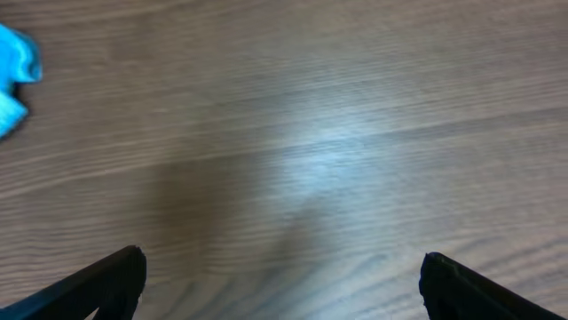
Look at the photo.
For the TCP to reach the blue garment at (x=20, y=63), what translation is needed in the TCP frame (meters)? Format: JSON Count right and up and forward as positive.
Answer:
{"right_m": -0.189, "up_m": 0.045, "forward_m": 0.143}
